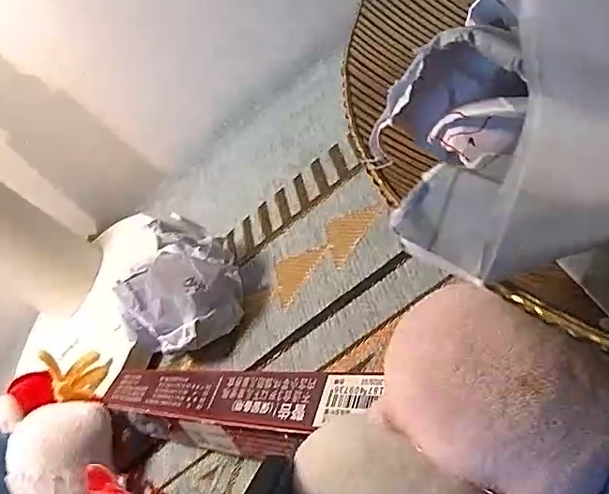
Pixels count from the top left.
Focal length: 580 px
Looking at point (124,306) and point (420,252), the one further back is point (124,306).
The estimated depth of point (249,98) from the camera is 341 millimetres.
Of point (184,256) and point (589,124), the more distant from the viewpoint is point (184,256).
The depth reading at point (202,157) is 345 millimetres.
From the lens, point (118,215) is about 373 millimetres away.
